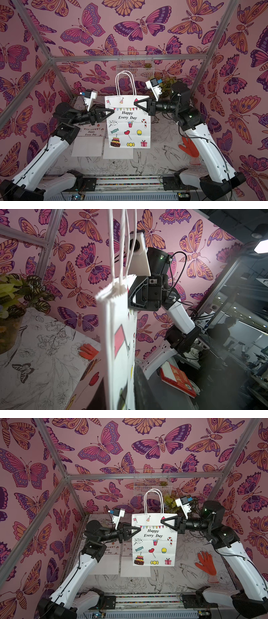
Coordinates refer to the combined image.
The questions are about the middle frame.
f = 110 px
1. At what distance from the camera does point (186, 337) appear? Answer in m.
about 0.460m
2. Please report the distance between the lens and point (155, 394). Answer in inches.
about 26.6in
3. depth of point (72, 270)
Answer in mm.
about 683mm
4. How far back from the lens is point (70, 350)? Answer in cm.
about 59.9cm
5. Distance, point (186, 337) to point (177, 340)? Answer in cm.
about 4.0cm
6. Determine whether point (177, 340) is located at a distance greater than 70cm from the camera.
no
